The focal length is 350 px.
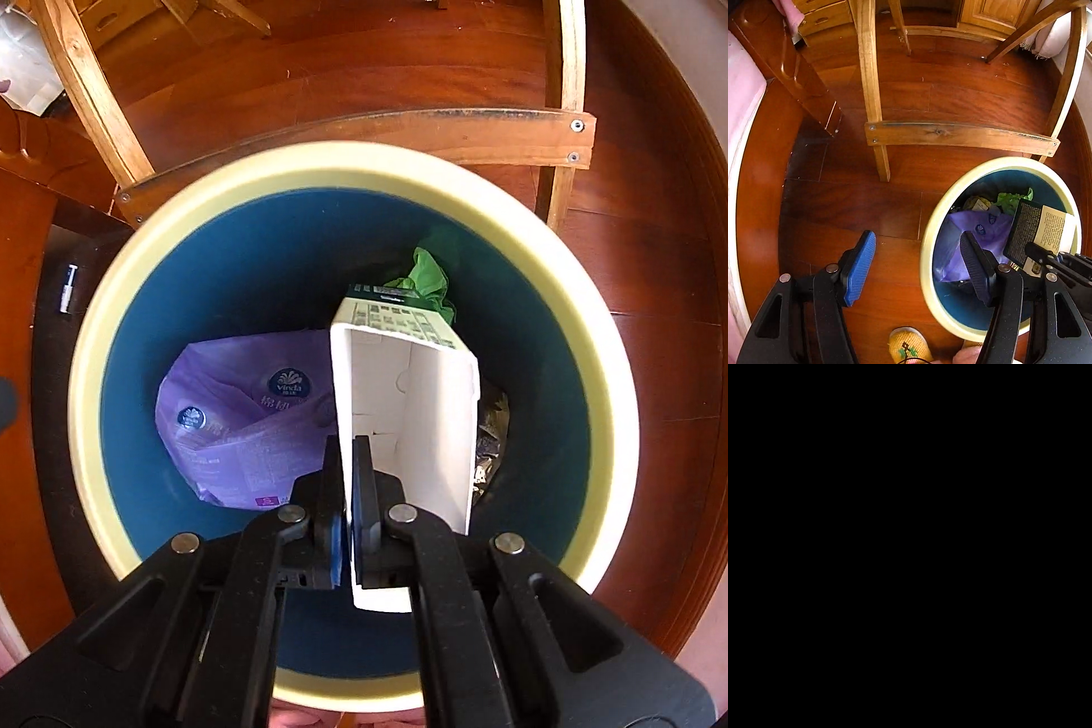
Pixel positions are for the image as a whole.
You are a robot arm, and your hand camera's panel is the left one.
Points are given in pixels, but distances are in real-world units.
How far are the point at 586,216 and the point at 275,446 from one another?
0.49 metres

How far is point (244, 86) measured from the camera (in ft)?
1.52

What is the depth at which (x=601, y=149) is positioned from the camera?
0.38m

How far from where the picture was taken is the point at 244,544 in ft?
0.21

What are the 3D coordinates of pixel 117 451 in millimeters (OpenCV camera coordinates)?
(-141, 52, 157)

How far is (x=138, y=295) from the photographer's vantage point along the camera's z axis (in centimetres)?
13.8

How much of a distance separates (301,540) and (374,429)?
86 millimetres

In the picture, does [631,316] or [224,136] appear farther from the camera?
[224,136]

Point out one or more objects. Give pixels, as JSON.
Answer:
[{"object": "open carton", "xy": [414, 403]}]

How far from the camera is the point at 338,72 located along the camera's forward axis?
43.5cm

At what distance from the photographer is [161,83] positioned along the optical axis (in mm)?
508

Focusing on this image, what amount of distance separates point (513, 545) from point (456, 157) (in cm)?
24.0

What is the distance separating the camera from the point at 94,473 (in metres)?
0.14

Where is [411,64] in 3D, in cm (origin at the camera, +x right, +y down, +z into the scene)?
(8.9, -51.2, 42.4)

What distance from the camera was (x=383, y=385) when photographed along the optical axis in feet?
0.52

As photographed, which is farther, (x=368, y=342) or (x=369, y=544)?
(x=368, y=342)

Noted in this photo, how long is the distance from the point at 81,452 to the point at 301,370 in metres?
0.13
